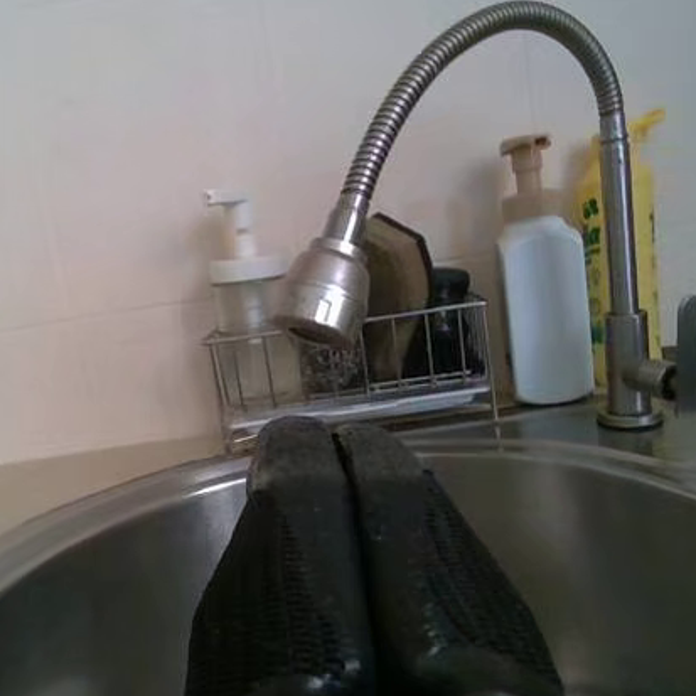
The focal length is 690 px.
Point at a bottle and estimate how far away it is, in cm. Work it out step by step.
Position in the image: (543, 268)
Edges: (528, 135), (557, 403)
Apparent size = sqrt((557 - 528)^2 + (403 - 135)^2) = 270 px
Real size ≈ 18.5 cm
Depth = focal length * real size / apparent size = 690 * 18.5 / 270 = 47.3 cm
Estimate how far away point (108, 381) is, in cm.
56.3
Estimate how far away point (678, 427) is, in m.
0.428
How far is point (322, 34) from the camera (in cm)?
50.9
